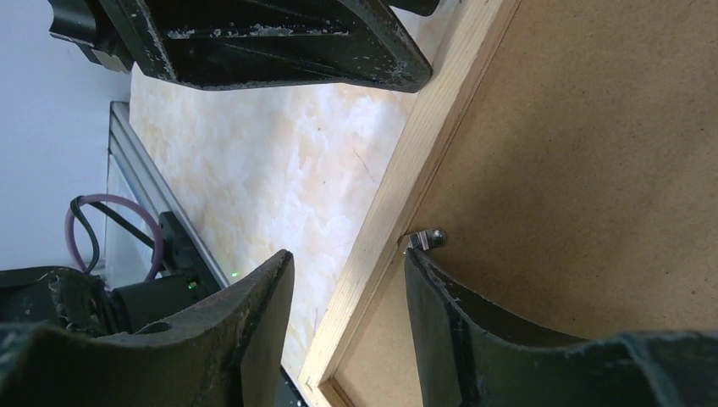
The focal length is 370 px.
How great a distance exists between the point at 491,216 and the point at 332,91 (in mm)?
106

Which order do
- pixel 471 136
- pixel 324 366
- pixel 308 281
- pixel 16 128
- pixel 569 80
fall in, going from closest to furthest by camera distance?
pixel 569 80
pixel 471 136
pixel 324 366
pixel 308 281
pixel 16 128

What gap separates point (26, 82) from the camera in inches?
15.79

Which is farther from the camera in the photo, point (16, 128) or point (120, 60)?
point (16, 128)

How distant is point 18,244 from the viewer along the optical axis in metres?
0.496

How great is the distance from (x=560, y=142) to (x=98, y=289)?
0.318 meters

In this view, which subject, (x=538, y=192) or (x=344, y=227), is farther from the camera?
(x=344, y=227)

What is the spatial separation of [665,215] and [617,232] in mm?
11

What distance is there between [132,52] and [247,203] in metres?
0.170

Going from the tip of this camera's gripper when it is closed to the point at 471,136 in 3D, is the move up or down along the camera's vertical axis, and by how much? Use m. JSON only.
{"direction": "up", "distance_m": 0.045}

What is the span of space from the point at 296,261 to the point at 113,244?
0.433 m

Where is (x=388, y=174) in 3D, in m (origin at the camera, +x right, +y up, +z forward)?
(0.011, 0.012, 0.144)

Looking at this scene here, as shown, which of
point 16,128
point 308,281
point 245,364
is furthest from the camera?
point 16,128

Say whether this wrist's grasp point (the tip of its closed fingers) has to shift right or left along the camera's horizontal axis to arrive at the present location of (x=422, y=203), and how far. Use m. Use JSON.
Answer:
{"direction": "right", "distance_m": 0.029}

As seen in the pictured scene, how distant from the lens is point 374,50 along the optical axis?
10.8 cm

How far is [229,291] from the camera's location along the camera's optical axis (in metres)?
0.099

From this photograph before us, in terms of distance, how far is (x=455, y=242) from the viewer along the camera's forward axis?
13.8 cm

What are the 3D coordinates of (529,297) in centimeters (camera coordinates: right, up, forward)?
(5.6, -3.0, 12.1)

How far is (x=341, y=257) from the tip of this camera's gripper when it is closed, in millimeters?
50

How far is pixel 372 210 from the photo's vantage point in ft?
0.498

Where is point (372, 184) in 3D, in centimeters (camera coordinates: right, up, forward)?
(0.6, 1.0, 17.6)

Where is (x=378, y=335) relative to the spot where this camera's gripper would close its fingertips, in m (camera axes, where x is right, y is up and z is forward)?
(0.013, -0.040, 0.024)

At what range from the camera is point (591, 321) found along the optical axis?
0.356 ft

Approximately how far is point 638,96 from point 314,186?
0.150m

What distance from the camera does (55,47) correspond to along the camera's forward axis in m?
0.399

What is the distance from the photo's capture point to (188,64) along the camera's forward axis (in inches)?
4.24
